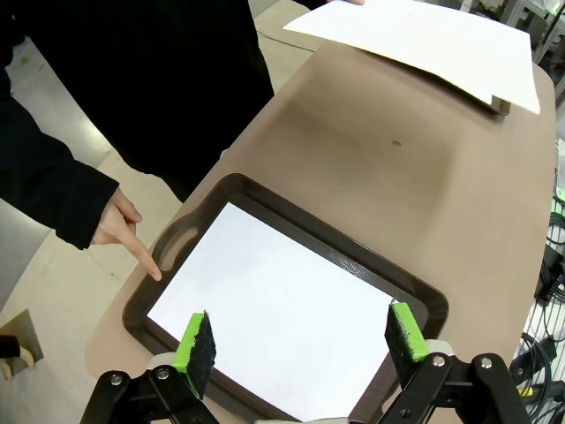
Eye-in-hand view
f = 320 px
Input: Not the pixel distance, the real one: how far is the spot at pixel (x=508, y=158) from the spot at pixel (x=101, y=208)? Give it in mm.
Output: Roughly 708 millimeters
Input: What's the additional depth of the spot at pixel (x=508, y=158) compared with the spot at pixel (x=146, y=312)? Give it in mm.
Output: Roughly 100 millimeters
Input: Of the spot at pixel (x=451, y=170) and the spot at pixel (x=430, y=335), which has the smaller depth?
Output: The spot at pixel (x=430, y=335)
Input: Camera-to-spot at pixel (x=200, y=278) range? Give it in mm.
Output: Roughly 444 millimeters
Input: Which is further off, the spot at pixel (x=101, y=208) or the spot at pixel (x=19, y=336)?
Output: The spot at pixel (x=19, y=336)
Input: Say how far the spot at pixel (x=19, y=336) is from the spot at pixel (x=200, y=278). Give it in mm.
Output: Roughly 1598 millimeters
